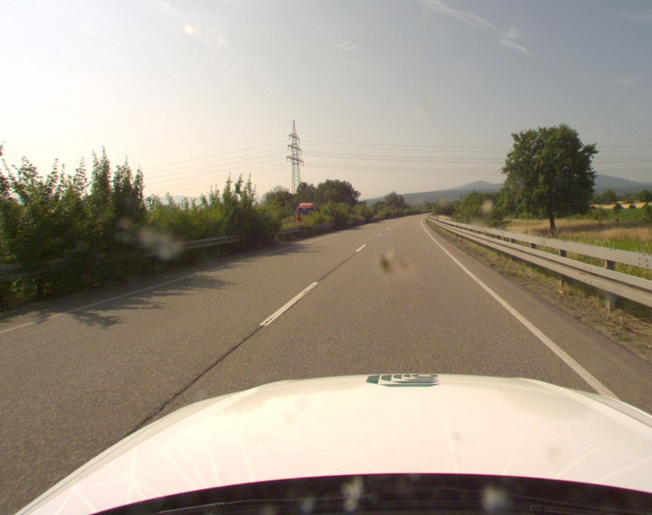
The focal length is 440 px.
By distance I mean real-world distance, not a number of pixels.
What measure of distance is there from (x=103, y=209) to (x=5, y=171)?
205 centimetres

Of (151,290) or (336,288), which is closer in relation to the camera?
(336,288)

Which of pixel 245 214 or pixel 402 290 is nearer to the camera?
pixel 402 290

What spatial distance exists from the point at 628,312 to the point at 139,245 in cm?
1102

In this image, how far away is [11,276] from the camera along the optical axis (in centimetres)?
926

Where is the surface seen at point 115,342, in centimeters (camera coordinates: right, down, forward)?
(-256, 101, 613)

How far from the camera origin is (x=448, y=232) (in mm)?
30152

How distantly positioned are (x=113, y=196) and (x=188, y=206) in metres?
4.06

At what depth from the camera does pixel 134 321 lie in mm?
7293

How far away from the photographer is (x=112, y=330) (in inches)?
267

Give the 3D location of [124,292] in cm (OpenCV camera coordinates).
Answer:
(-422, 68, 1036)

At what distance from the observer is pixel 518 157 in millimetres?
60588

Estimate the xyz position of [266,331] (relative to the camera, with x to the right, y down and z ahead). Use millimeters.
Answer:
(-726, 940, 6093)

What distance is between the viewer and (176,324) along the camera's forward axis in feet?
22.6

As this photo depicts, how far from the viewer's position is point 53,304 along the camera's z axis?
30.9 ft

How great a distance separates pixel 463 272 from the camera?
10.9m

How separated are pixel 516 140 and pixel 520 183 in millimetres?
7021

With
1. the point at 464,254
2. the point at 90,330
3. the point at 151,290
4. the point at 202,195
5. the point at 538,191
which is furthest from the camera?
the point at 538,191

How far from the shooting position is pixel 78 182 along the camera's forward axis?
1106 centimetres

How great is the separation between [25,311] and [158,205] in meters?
6.43

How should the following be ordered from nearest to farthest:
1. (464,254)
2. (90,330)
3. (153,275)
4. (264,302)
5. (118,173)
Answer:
(90,330) < (264,302) < (118,173) < (153,275) < (464,254)

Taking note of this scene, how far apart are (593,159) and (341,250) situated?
2131 inches
